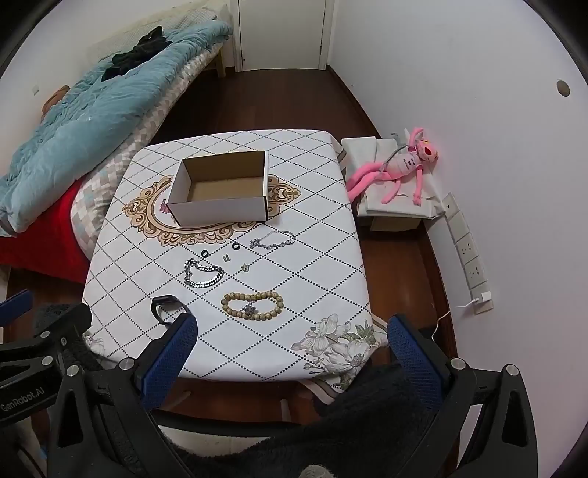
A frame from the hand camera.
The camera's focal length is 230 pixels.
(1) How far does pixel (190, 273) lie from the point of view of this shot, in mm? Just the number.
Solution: 366
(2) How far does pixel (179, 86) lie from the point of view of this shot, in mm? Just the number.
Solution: 800
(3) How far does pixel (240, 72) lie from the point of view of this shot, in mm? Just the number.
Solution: 1771
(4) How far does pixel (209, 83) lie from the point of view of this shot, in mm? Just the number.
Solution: 1639
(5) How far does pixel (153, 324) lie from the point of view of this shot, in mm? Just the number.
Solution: 321
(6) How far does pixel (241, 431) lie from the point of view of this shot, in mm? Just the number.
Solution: 283
